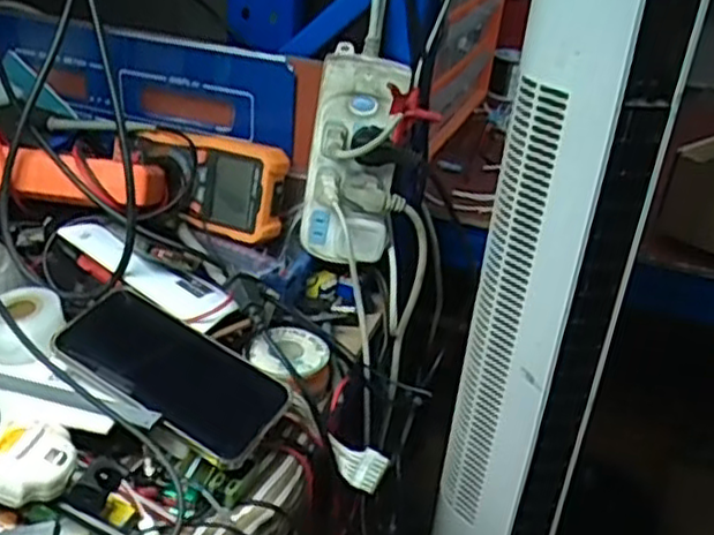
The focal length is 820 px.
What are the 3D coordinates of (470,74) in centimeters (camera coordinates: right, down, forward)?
(13.9, -23.7, 101.0)

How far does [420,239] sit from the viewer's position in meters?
0.702

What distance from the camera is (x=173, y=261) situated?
629 millimetres

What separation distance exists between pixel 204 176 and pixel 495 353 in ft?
1.004

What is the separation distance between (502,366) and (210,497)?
317 mm

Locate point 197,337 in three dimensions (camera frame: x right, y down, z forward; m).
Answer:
(-0.115, 0.050, 0.587)

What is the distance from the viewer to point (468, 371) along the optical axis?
77.5cm

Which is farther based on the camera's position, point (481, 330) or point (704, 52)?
point (704, 52)

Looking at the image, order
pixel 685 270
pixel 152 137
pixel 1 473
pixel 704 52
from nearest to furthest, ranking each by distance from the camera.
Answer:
pixel 1 473, pixel 152 137, pixel 685 270, pixel 704 52

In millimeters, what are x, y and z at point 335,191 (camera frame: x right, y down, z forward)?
(-18, -62, 665)

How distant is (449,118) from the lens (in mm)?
1083

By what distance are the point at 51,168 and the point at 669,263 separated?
0.566 meters

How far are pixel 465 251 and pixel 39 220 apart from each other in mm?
415

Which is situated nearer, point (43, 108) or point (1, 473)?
point (1, 473)

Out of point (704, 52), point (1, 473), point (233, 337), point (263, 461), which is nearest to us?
point (1, 473)

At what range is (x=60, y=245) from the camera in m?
0.636

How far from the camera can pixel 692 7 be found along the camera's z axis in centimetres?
75.3

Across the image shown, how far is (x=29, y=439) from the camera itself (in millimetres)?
485

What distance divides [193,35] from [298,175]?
15.5cm

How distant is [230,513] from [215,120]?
1.177 feet

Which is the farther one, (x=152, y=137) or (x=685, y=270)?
(x=685, y=270)

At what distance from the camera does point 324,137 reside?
2.173 ft

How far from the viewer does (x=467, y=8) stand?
91.9cm
